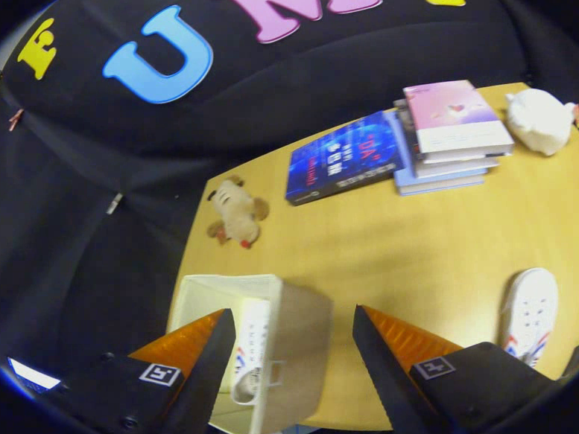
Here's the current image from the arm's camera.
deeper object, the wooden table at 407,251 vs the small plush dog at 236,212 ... small plush dog
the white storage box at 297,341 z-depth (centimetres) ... 26.4
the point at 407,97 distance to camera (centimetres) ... 41.9
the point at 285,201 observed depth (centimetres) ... 58.6
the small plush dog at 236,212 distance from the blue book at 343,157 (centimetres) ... 28.2
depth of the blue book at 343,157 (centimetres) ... 47.7
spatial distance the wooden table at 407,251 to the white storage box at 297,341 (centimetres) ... 22.7
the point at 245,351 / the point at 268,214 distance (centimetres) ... 36.3
